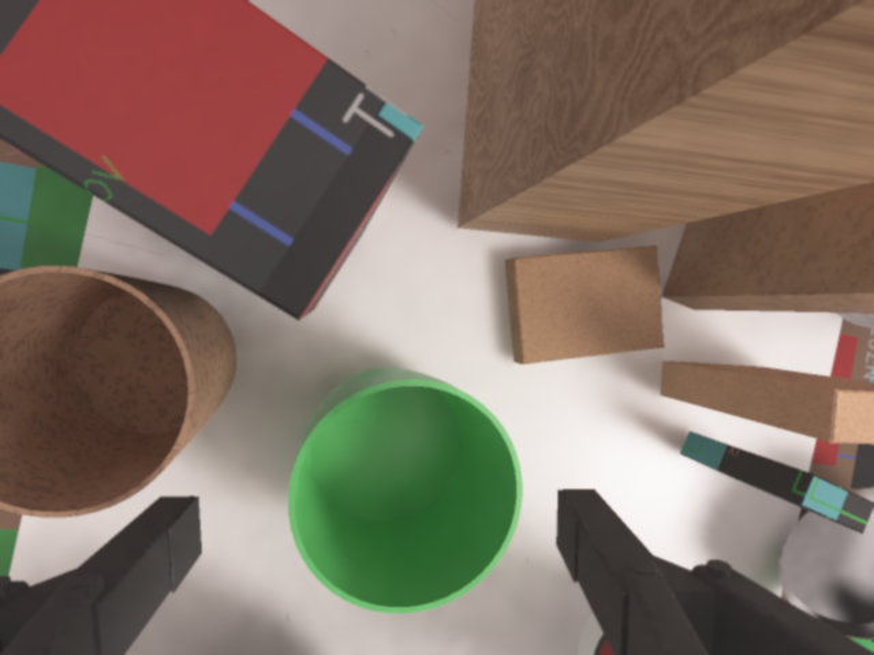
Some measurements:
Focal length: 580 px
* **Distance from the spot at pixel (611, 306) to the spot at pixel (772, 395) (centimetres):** 8.0
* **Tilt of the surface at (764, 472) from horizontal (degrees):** 90
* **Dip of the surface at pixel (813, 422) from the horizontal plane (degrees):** 90
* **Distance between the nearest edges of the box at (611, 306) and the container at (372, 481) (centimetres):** 3.5
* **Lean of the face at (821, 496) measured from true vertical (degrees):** 90
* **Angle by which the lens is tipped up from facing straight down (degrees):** 11
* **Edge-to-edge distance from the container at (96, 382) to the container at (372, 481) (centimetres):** 3.3
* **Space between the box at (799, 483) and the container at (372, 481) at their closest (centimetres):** 11.2
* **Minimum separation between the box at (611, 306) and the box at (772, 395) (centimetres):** 1.0
